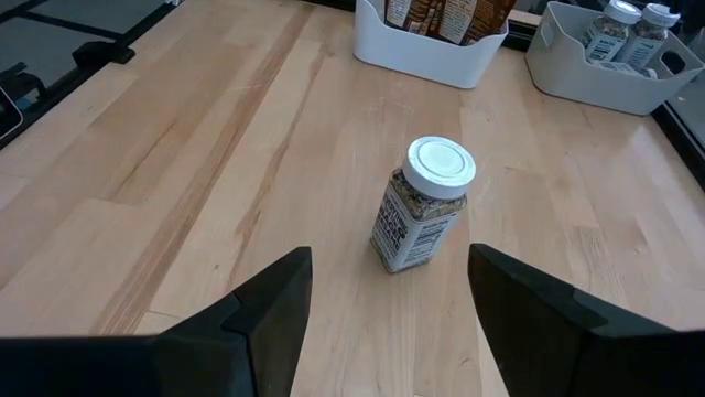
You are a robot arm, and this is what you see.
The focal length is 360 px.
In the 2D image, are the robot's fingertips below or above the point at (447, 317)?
In the 2D image, the robot's fingertips are above the point at (447, 317).
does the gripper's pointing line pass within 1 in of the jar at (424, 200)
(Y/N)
N
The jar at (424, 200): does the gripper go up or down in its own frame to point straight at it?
It's down.
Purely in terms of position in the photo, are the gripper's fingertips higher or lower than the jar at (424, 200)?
The gripper's fingertips are lower in the photo.
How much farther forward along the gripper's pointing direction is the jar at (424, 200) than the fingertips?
11.7 cm from the fingertips.
